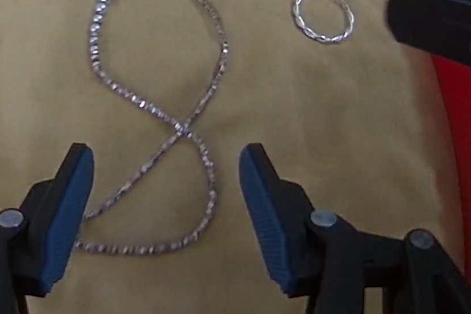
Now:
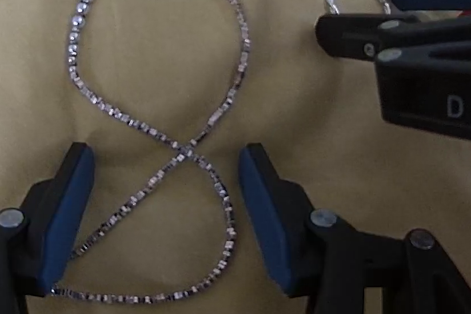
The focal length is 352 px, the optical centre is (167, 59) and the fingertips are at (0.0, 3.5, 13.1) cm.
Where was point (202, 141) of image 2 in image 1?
[195, 120]
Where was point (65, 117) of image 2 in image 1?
[88, 102]
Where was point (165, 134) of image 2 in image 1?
[167, 114]
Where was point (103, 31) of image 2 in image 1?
[116, 36]
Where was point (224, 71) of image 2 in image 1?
[209, 66]
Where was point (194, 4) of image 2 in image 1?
[185, 17]
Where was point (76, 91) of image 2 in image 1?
[98, 81]
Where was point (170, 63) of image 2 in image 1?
[167, 61]
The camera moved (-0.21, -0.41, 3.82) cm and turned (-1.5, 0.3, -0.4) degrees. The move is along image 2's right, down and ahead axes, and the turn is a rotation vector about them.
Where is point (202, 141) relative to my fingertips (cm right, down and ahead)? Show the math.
Match in image 1: (195, 120)
Lens distortion: small
With the camera's turn undone = (195, 120) rotated by (1.5, -0.3, 0.4) degrees = (193, 111)
Shift in y = 111 - 141 = -30 px
Pixels from centre = 111 - 59 = 52 px
Depth = (focal length * move down - pixels from centre * move ahead) / shift = (352 * (-0.41) - 52 * 3.82) / (-30) = (-144.32 - 198.64) / (-30) = -342.96 / (-30) = 11.4 cm
Right of the camera = (x - centre x) * depth / focal length = (202 - 167) * 11.4 / 352 = 1.1 cm
Down from the camera = (y - centre y) * depth / focal length = (141 - 59) * 11.4 / 352 = 2.7 cm
From the fingertips = (right, down, depth) - fingertips = (1.1, 2.7, 11.4) - (0.0, 3.5, 13.1) = (1.1, -0.8, -1.7) cm
Is that point where the fingertips would close? maybe
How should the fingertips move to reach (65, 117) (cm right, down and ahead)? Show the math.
Match in image 1: (88, 102)
Lens distortion: small
With the camera's turn undone = (88, 102) rotated by (1.5, -0.3, 0.4) degrees = (86, 92)
Shift in y = 92 - 117 = -25 px
Pixels from centre = 92 - 59 = 33 px
Depth = (focal length * move down - pixels from centre * move ahead) / shift = (352 * (-0.41) - 33 * 3.82) / (-25) = (-144.32 - 126.06) / (-25) = -270.38 / (-25) = 10.8 cm
Right of the camera: about -3.3 cm
Down from the camera: about 1.8 cm
From the fingertips = (right, down, depth) - fingertips = (-3.3, 1.8, 10.8) - (0.0, 3.5, 13.1) = (-3.3, -1.7, -2.3) cm
Is that point where the fingertips would close? no
